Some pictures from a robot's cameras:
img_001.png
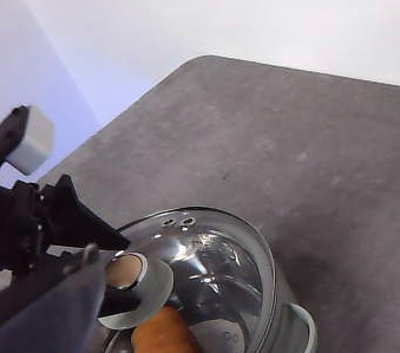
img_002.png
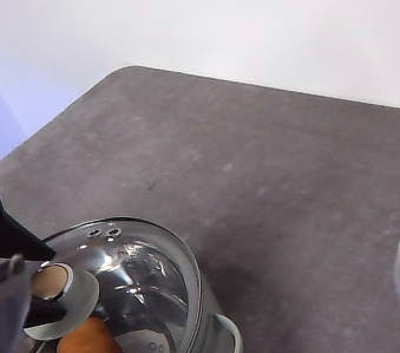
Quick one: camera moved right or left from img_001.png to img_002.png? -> Right
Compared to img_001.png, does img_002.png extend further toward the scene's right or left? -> Right
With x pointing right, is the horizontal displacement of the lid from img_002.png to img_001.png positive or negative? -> Positive
